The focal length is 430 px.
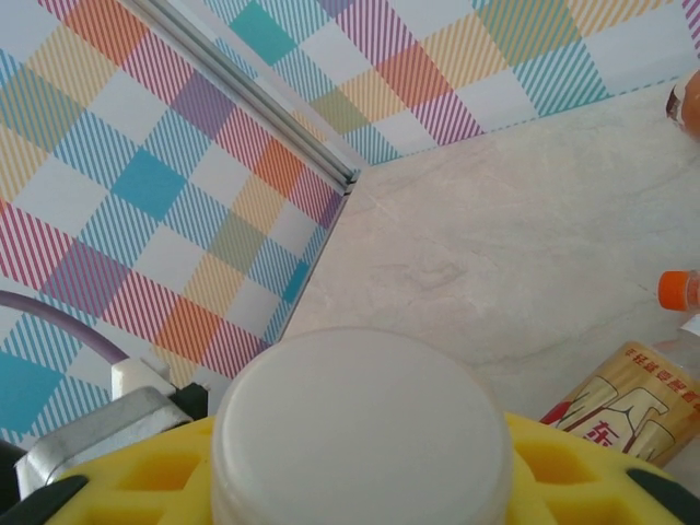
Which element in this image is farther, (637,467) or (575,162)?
(575,162)

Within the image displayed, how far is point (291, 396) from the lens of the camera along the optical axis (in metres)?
0.063

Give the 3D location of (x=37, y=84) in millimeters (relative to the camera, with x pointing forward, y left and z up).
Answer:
(592, 427, 250)

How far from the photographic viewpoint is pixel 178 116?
2.343 ft

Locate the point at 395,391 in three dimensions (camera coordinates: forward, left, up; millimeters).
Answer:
(64, -8, -19)

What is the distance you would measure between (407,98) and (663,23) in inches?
12.62

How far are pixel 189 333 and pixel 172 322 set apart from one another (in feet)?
0.116

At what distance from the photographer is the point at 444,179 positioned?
2.112 feet

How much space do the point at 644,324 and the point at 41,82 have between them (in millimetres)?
777

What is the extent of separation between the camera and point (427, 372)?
0.221ft

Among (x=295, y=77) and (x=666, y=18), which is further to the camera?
(x=295, y=77)

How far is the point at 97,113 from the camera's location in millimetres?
639

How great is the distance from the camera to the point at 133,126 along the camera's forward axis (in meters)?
0.669

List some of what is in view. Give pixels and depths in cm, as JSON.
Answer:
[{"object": "cap", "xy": [361, 416], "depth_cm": 6.0}, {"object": "orange-capped bottle", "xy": [678, 289], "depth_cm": 30.8}, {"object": "tan label", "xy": [634, 399], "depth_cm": 27.4}]

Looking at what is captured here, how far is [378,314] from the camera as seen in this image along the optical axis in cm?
58.8

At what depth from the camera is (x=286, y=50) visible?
2.209ft

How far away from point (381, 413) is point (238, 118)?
0.801 metres
